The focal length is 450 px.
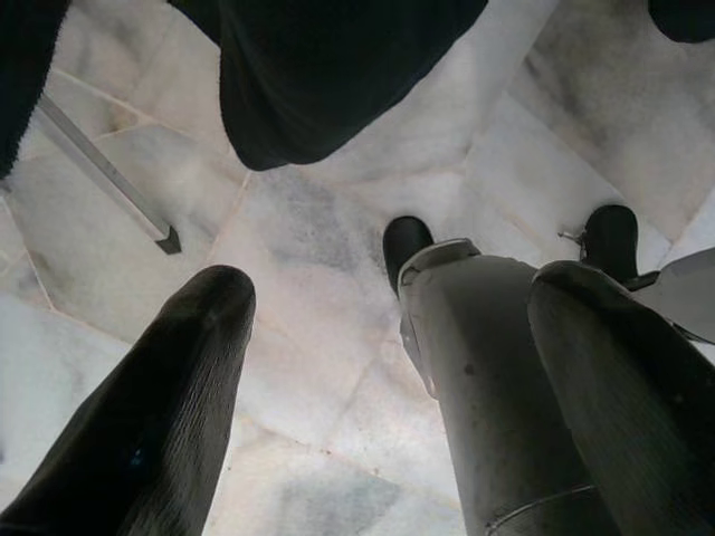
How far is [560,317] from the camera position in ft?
0.293

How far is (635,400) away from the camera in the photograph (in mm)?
67

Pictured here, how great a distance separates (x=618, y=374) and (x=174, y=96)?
2.030ft

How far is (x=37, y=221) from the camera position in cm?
59.6

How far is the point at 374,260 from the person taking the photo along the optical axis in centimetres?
60.5

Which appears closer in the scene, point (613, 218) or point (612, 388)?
point (612, 388)

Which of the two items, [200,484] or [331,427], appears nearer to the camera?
[200,484]

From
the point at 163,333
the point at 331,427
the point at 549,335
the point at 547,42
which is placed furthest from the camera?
the point at 331,427

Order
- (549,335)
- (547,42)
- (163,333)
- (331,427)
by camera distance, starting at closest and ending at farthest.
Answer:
(163,333) < (549,335) < (547,42) < (331,427)

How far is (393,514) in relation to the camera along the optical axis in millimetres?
661

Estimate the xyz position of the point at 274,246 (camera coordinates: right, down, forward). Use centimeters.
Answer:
(-11.5, -3.4, 60.3)

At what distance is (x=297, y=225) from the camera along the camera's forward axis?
0.598 metres

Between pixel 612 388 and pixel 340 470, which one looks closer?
pixel 612 388

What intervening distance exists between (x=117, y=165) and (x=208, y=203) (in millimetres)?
127

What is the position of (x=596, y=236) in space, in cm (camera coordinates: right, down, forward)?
(30.4, -4.6, 58.0)

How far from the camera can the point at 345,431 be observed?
0.641m

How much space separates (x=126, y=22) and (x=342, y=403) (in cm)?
56.9

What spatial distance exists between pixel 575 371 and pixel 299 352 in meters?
0.563

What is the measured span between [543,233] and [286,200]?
1.127 ft

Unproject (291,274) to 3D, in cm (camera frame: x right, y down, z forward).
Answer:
(-9.3, 0.3, 60.9)

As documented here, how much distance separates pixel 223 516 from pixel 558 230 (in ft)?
2.062

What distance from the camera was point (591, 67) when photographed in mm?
566

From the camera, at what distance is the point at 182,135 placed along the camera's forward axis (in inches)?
22.72
